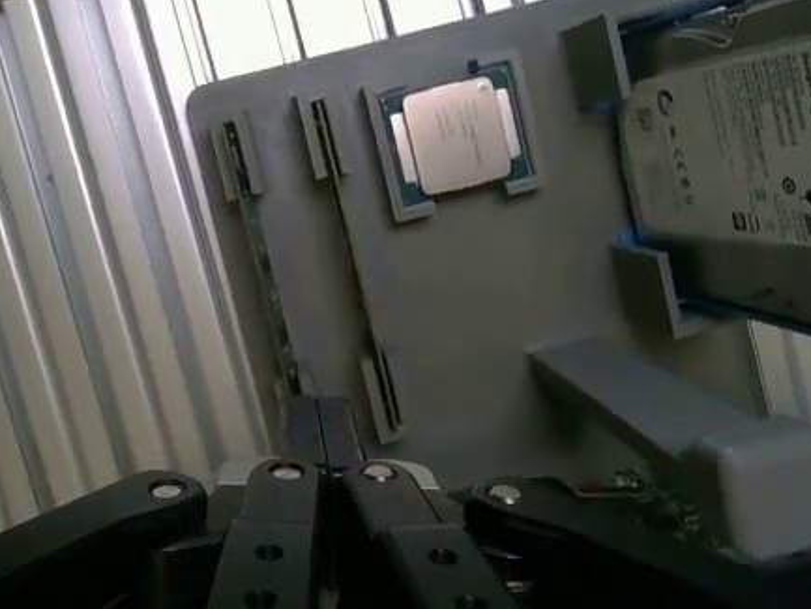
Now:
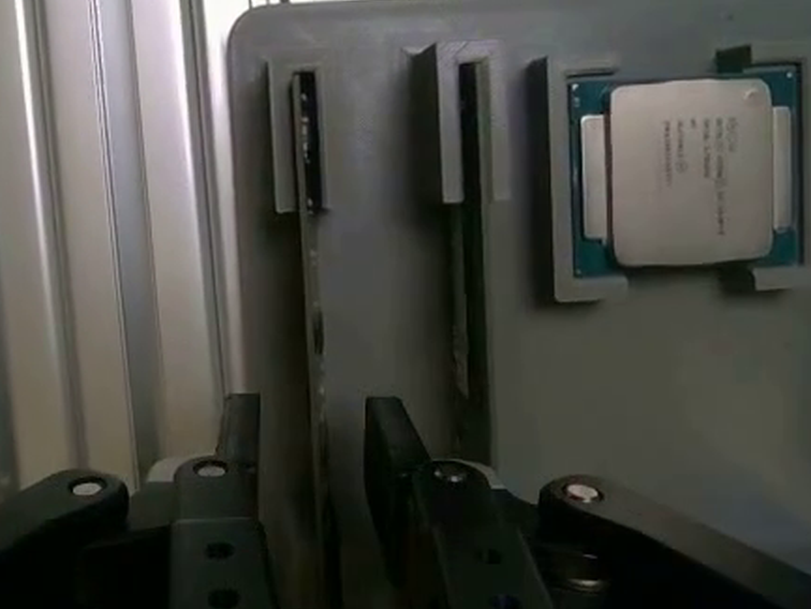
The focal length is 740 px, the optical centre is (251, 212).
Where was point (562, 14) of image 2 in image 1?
[374, 57]
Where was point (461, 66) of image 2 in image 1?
[312, 102]
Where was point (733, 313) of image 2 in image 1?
[508, 210]
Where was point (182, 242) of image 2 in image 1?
[182, 230]
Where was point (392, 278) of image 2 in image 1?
[305, 227]
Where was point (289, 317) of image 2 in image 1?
[251, 261]
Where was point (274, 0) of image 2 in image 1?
[209, 80]
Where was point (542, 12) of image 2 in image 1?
[362, 58]
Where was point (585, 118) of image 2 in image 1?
[392, 117]
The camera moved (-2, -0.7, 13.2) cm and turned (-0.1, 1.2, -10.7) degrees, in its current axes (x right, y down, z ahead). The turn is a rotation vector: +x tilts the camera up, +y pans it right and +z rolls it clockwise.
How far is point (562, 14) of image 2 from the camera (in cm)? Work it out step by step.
In image 1: (374, 57)
Lens distortion: small
Corrected for the turn = (374, 57) rotated by (0.1, -1.2, 10.7) degrees = (385, 80)
Parallax in x = 385 - 562 = -177 px
Pixels from centre = 385 - 251 = 134 px
Depth = (focal length · move right - pixels from centre · move ahead) / parallax = (740 · (-2) - 134 · 13.2) / (-177) = (-1480 - 1768.8) / (-177) = -3248.8 / (-177) = 18.4 cm
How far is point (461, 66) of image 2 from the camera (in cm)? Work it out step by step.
In image 1: (312, 102)
Lens distortion: small
Corrected for the turn = (312, 102) rotated by (0.1, -1.2, 10.7) degrees = (316, 113)
Parallax in x = 316 - 461 = -145 px
Pixels from centre = 316 - 251 = 65 px
Depth = (focal length · move right - pixels from centre · move ahead) / parallax = (740 · (-2) - 65 · 13.2) / (-145) = (-1480 - 858) / (-145) = -2338 / (-145) = 16.1 cm
